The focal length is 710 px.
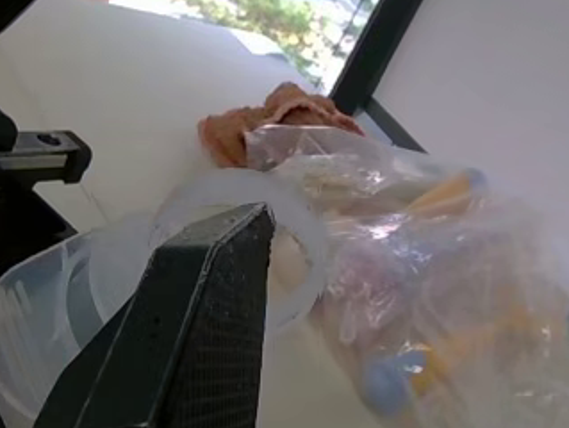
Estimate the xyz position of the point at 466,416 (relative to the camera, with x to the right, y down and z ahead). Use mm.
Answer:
(110, 122, 418)

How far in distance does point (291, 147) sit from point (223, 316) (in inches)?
18.84

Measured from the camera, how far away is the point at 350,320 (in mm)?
451

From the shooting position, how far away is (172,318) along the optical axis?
70 millimetres

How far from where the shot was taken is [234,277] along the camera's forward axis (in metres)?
0.084

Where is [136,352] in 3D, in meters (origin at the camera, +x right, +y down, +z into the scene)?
(-0.014, 0.013, 0.068)

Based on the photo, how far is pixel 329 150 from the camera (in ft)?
1.862

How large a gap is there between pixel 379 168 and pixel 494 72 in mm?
289

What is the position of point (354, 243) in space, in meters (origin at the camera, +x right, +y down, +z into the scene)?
(0.049, 0.020, 0.486)

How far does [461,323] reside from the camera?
48.5 cm

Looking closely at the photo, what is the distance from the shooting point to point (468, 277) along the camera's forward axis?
0.518 metres

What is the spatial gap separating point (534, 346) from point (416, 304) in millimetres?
94

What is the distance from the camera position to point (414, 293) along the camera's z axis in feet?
1.590

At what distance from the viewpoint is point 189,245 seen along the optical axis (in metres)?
0.081

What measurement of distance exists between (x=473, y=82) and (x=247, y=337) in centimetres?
75.6

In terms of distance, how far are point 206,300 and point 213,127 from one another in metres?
0.521

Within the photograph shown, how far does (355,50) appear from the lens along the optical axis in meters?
0.889
